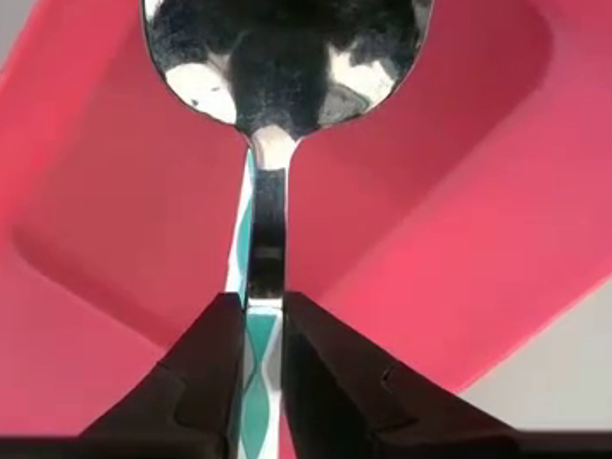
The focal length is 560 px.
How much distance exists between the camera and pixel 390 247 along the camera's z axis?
0.201 meters

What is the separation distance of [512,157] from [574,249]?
41 mm

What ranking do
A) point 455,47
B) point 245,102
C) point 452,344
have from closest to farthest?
point 245,102 → point 452,344 → point 455,47

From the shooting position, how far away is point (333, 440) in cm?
7.6

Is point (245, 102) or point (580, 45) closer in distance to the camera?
point (245, 102)

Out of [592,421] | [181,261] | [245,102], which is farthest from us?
[592,421]

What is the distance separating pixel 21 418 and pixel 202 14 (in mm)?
132

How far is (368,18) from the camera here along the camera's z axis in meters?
0.089

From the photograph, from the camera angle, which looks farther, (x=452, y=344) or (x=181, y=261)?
(x=181, y=261)

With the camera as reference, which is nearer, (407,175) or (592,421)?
(407,175)

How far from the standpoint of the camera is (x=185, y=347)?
78 mm

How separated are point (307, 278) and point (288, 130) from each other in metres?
0.118

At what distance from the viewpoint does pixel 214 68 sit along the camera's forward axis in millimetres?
87

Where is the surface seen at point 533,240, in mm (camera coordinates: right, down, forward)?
(57, 3, 152)

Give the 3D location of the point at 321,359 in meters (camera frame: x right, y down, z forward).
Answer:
(0.002, 0.018, 0.080)

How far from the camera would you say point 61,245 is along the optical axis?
194mm

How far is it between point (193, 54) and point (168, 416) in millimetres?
55

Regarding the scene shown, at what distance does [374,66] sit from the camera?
9.2cm

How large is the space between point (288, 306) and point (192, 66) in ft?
0.144

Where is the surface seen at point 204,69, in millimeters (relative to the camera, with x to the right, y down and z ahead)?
(-16, -25, 87)

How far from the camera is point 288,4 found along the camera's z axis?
86 mm

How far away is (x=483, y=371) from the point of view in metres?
0.144

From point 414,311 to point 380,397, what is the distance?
0.340ft
